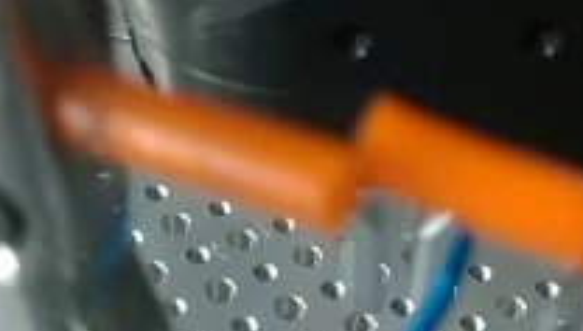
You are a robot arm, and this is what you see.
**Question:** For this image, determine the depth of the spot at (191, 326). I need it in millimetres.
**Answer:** 223

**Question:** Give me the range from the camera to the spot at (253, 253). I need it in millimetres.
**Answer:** 244

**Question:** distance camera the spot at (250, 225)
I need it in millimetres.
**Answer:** 252

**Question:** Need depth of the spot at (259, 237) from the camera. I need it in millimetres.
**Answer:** 248

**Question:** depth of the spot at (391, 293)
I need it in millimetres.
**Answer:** 235

